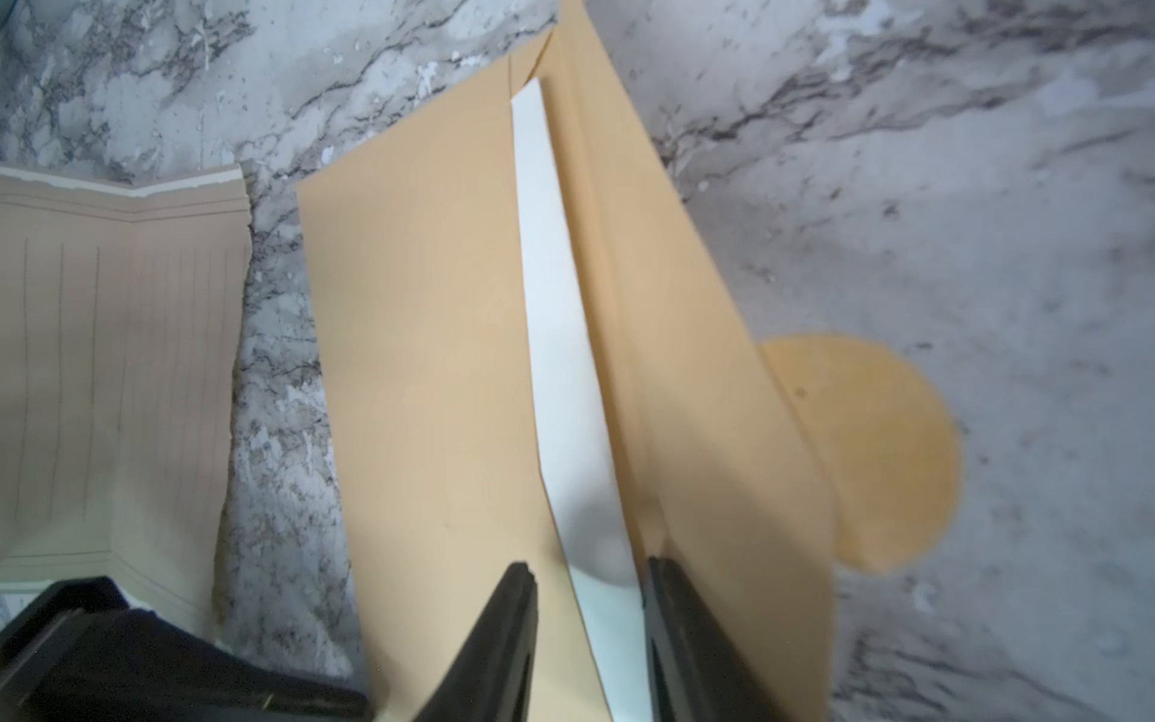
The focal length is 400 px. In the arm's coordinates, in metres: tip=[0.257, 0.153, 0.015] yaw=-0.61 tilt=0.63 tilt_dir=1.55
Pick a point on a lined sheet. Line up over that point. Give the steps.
Lined sheet: pixel (122, 274)
Going straight down, the gripper lands at: (595, 572)
Offset right in the image ~ -0.252 m
Offset up in the image ~ 0.092 m
Image right, in the arm's axes = (cos(yaw), sin(yaw)) = (cos(-0.61), sin(-0.61)) = (0.820, -0.573)
Image up, in the arm's axes = (-sin(yaw), cos(yaw)) = (0.573, 0.820)
Move = offset right * image right + offset up * image up = -0.252 * (0.820, -0.573) + 0.092 * (0.573, 0.820) = (-0.154, 0.220) m
New position = tip + move = (0.257, 0.153) + (-0.154, 0.220) = (0.103, 0.373) m
Distance to move = sqrt((-0.154)**2 + 0.220**2) = 0.269 m
Lined up to begin with (within 0.02 m)? 0.269 >= 0.02, so no
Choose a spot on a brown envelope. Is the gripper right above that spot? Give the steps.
Brown envelope: pixel (411, 209)
Going straight down, the gripper lands at: (595, 572)
Offset right in the image ~ -0.063 m
Offset up in the image ~ 0.097 m
Image right, in the arm's axes = (cos(yaw), sin(yaw)) = (cos(-0.61), sin(-0.61)) = (0.820, -0.573)
Image up, in the arm's axes = (-sin(yaw), cos(yaw)) = (0.573, 0.820)
Move = offset right * image right + offset up * image up = -0.063 * (0.820, -0.573) + 0.097 * (0.573, 0.820) = (0.004, 0.116) m
New position = tip + move = (0.257, 0.153) + (0.004, 0.116) = (0.261, 0.269) m
Distance to move = sqrt(0.004**2 + 0.116**2) = 0.116 m
Lined up (within 0.02 m)? 0.116 >= 0.02, so no
